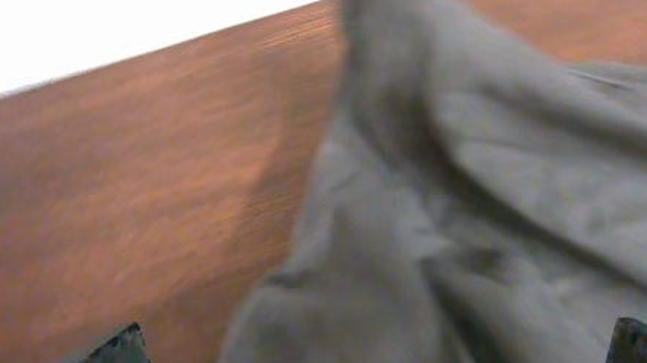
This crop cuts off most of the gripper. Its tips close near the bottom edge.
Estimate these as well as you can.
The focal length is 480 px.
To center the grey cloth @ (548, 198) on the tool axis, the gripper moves 74 millimeters right and 28 millimeters down.
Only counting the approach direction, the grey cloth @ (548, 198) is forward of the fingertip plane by 114 millimeters.
